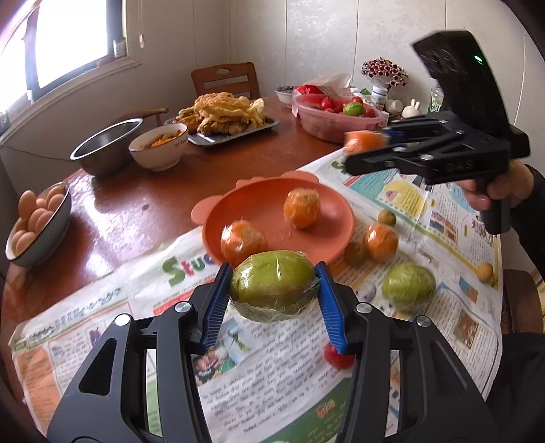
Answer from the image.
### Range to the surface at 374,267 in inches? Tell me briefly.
Maybe 7.6 inches.

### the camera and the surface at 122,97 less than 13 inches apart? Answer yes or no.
no

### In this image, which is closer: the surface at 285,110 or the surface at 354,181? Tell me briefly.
The surface at 354,181, by the look of it.

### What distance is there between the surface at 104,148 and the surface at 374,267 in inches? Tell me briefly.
Approximately 18.1 inches.

